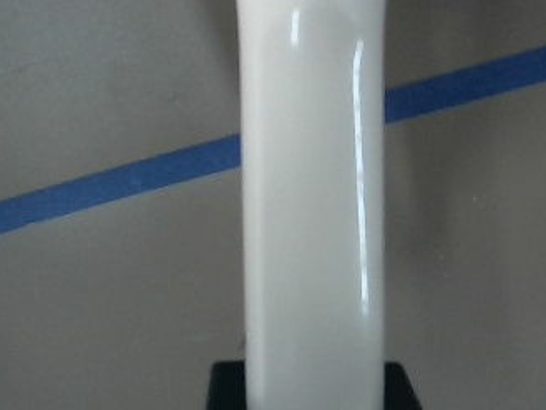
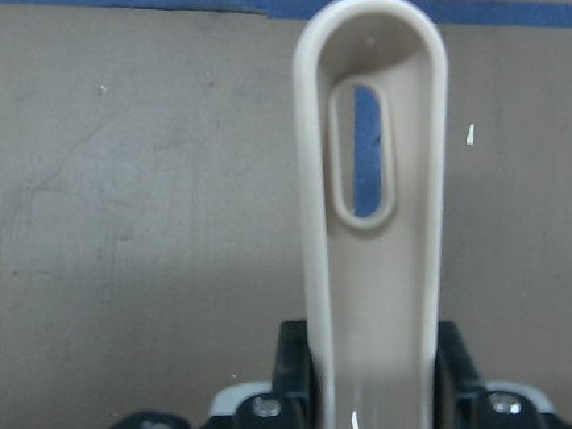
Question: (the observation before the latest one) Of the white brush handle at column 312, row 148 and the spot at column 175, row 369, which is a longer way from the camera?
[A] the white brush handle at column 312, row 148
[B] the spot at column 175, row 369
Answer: [B] the spot at column 175, row 369

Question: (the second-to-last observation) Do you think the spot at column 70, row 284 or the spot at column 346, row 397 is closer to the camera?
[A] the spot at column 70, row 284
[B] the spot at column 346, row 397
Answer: [B] the spot at column 346, row 397

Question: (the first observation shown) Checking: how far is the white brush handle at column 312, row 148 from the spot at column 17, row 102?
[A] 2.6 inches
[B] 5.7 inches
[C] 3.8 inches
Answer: [C] 3.8 inches

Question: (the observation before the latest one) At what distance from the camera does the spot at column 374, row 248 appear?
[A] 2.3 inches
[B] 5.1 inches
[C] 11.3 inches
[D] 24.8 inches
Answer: [B] 5.1 inches

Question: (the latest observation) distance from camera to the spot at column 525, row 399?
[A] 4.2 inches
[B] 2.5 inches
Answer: [A] 4.2 inches

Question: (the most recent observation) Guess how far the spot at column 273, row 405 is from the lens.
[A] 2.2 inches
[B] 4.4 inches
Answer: [B] 4.4 inches

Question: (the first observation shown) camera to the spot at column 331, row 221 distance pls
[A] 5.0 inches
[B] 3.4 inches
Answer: [A] 5.0 inches

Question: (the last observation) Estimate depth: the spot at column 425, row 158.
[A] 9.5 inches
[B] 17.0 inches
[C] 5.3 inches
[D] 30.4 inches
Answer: [C] 5.3 inches

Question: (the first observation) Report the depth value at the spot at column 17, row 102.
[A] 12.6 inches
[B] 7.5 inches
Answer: [B] 7.5 inches

